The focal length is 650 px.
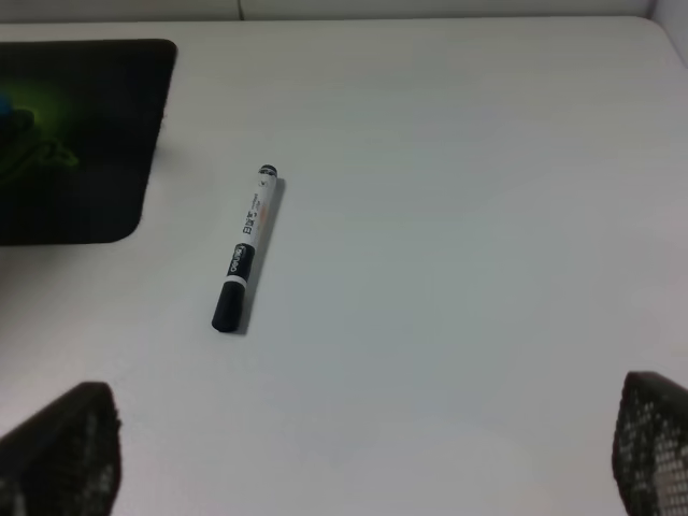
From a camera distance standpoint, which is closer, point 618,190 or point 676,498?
point 676,498

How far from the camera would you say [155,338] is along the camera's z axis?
41.6 centimetres

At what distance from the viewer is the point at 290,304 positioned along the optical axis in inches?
16.87

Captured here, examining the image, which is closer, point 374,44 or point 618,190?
point 618,190

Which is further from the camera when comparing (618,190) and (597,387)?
(618,190)

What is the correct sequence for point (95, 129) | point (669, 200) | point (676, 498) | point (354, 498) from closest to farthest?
point (676, 498)
point (354, 498)
point (669, 200)
point (95, 129)

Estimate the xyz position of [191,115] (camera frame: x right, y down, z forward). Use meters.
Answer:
(-0.125, -0.123, 0.544)

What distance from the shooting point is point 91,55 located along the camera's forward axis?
1.938 ft

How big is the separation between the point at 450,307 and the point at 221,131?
9.57 inches

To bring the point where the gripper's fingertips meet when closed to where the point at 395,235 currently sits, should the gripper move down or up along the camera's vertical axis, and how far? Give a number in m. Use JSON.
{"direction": "up", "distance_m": 0.049}

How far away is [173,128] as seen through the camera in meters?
0.534

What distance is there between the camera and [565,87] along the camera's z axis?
55.9 centimetres

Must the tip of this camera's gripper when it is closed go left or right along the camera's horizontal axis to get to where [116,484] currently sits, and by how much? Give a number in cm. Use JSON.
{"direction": "left", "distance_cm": 4.6}

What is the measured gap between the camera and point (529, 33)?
60.9 centimetres

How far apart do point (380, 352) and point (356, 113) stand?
228 millimetres

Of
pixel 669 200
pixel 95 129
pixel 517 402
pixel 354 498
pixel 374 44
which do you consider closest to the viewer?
pixel 354 498

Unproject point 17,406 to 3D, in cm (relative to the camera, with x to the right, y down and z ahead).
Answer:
(-19.2, 8.6, 38.8)

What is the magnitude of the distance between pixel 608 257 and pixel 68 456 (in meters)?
0.416

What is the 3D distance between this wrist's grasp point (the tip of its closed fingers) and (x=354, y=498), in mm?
252

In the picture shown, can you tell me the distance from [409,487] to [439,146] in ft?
0.895

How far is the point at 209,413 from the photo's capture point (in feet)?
1.258

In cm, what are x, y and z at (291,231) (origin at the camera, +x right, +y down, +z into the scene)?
(-3.6, -2.2, 46.7)

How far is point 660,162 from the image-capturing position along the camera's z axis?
502 millimetres

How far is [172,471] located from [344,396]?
0.105 meters

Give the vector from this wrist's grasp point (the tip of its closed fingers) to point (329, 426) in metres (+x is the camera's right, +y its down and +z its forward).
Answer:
(-0.012, 0.065, 0.257)

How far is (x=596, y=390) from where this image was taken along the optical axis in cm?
38.8

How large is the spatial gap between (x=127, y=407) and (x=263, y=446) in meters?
0.086
